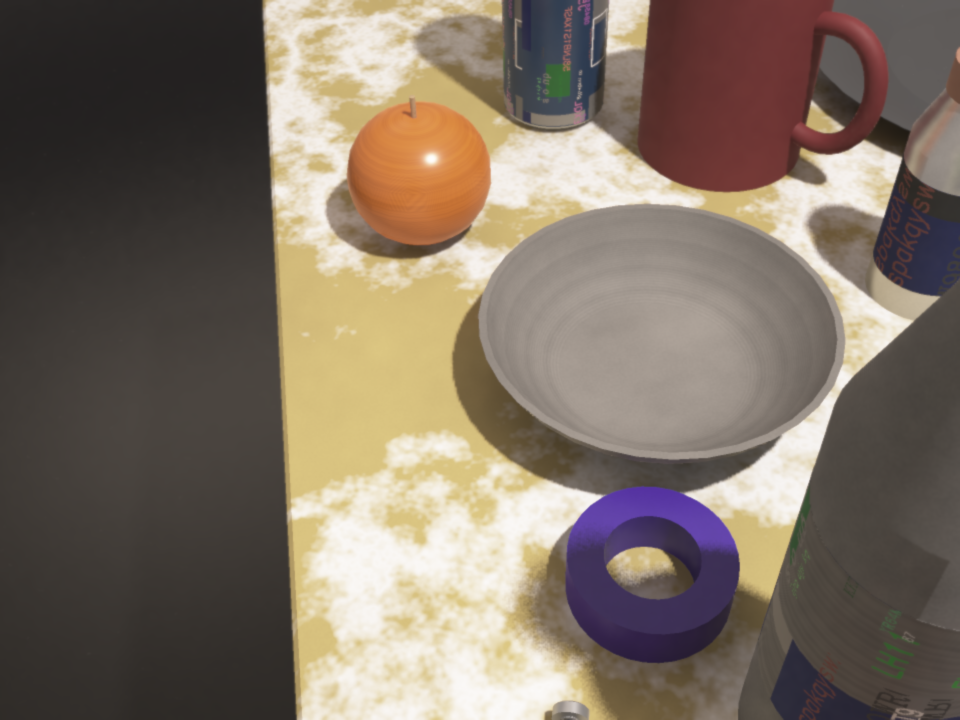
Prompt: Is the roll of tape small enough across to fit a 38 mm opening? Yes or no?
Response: No

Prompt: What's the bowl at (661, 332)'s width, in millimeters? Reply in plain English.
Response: In reality, the bowl at (661, 332) is 137 mm wide.

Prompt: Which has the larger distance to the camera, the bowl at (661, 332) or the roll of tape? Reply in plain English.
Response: Checking the bowl at (661, 332) against the roll of tape, the farther from the camera turns out to be the bowl.

